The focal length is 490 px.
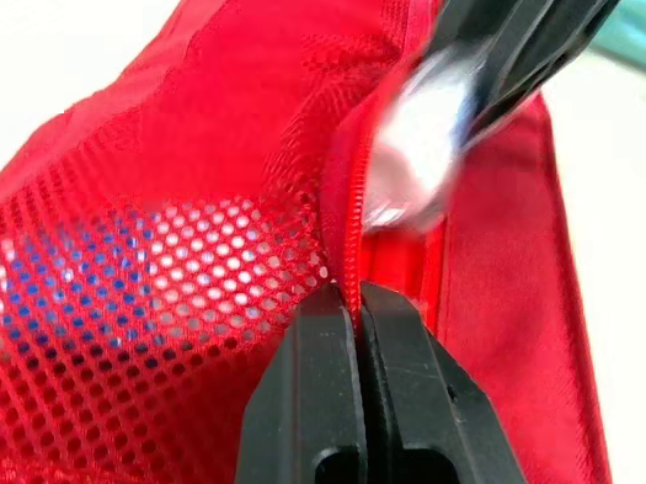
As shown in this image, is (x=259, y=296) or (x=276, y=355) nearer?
(x=276, y=355)

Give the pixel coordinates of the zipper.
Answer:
(340, 219)

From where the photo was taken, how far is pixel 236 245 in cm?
11.2

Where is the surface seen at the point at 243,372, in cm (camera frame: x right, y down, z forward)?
(-1.6, 2.6, 9.5)

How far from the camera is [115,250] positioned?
111 mm

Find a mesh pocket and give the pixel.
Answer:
(117, 326)

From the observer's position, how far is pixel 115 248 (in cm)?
11.2

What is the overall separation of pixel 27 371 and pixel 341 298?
0.222 feet

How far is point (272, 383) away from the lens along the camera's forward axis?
6.5cm

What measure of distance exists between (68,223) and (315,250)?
6.2 centimetres

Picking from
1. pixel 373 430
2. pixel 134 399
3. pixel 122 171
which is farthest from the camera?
pixel 122 171

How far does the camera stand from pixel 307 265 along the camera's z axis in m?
0.109

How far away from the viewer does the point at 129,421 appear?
9.0 centimetres

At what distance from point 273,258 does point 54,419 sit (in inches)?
2.16

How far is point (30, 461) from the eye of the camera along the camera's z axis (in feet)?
0.283

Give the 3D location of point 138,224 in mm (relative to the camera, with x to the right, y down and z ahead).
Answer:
(-45, -4, 116)

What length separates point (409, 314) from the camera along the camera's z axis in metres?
0.076

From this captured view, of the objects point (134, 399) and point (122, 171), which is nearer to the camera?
point (134, 399)

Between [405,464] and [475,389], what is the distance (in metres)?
0.015
